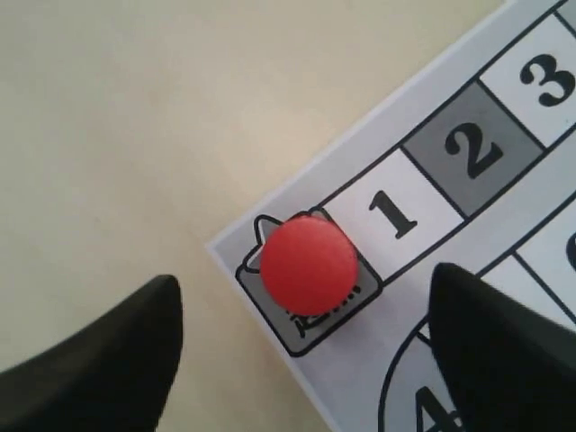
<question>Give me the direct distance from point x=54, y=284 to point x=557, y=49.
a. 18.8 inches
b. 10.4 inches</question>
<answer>b</answer>
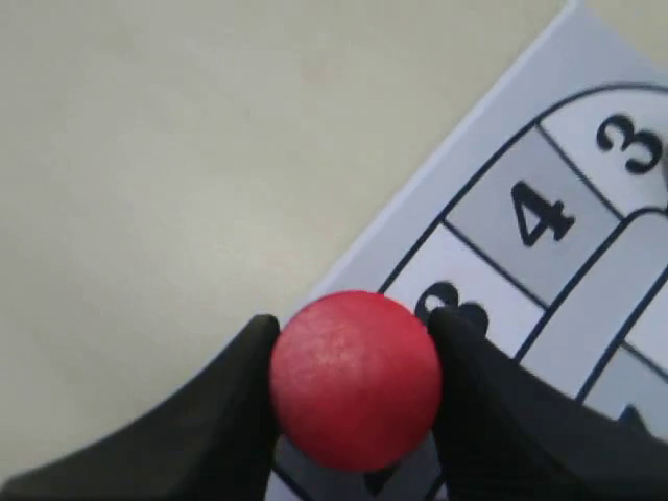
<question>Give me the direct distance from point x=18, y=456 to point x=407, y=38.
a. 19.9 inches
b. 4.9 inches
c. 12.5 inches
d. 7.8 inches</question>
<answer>d</answer>
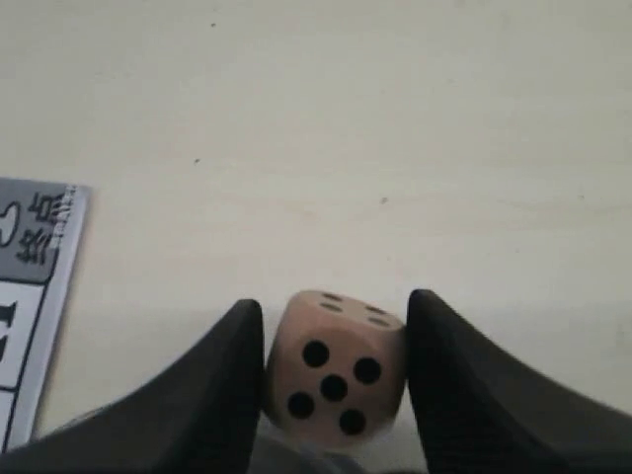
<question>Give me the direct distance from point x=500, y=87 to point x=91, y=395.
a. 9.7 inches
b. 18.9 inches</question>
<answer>a</answer>
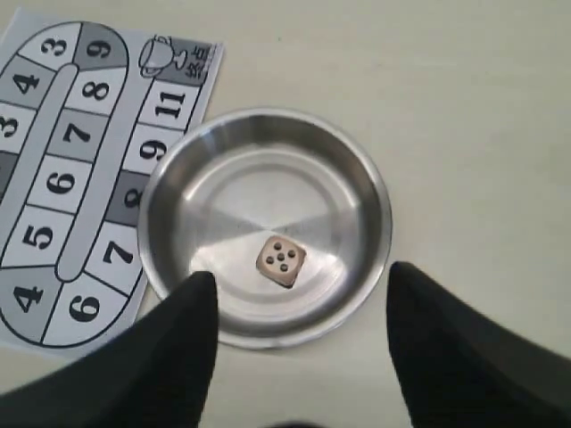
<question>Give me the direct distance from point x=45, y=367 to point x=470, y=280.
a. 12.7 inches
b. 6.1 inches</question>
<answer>a</answer>
